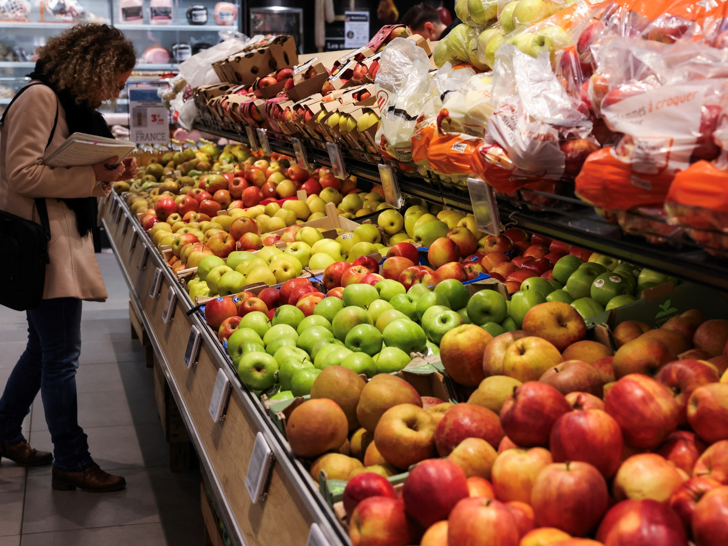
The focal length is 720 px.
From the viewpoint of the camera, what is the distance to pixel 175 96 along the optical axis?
19.5ft

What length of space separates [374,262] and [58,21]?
702cm

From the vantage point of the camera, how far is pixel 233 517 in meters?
1.74

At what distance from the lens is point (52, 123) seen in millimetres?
2641

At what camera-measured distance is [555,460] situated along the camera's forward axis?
3.57 ft

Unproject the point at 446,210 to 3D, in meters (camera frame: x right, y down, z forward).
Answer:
(0.32, -0.25, 2.86)

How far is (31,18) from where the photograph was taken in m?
7.97

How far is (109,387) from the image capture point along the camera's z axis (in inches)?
168

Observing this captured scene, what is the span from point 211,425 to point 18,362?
1.47 metres

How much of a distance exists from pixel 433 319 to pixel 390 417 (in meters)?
0.60

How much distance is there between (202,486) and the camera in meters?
2.60

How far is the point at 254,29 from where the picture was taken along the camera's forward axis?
333 inches

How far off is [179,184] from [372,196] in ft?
6.34

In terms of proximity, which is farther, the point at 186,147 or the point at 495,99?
the point at 186,147

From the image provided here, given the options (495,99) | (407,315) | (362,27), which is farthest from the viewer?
(362,27)

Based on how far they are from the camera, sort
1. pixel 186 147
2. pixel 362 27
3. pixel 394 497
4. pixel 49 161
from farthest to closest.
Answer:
pixel 362 27 > pixel 186 147 > pixel 49 161 > pixel 394 497

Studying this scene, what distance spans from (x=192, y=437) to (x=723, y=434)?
1.60m

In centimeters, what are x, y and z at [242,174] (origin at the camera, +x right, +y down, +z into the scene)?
(-72, -58, 425)

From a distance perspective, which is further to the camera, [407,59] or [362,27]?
[362,27]

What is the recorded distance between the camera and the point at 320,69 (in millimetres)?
3456

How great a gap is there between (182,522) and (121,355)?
83.6 inches

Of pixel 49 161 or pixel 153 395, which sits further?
pixel 153 395

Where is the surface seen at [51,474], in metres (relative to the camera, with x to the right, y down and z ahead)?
(-1.43, 0.92, 3.27)
